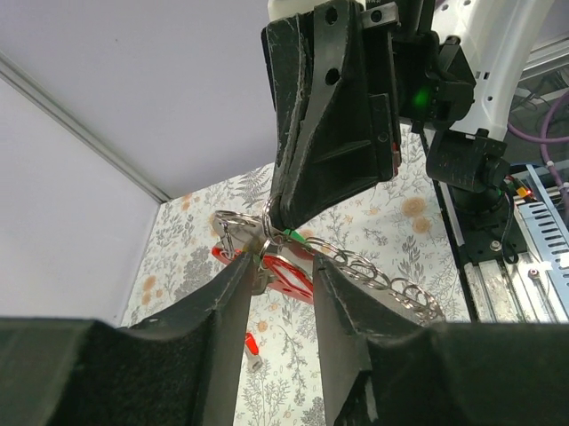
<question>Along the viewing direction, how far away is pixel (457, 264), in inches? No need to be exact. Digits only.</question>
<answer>19</answer>
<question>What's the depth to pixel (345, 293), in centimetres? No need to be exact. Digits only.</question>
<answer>10</answer>
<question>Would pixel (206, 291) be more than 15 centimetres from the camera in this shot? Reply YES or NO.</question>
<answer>NO</answer>
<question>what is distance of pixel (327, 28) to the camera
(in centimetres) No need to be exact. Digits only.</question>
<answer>17</answer>
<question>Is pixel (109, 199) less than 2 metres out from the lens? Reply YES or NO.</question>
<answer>YES</answer>
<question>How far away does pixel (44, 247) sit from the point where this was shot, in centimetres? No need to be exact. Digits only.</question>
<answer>70</answer>
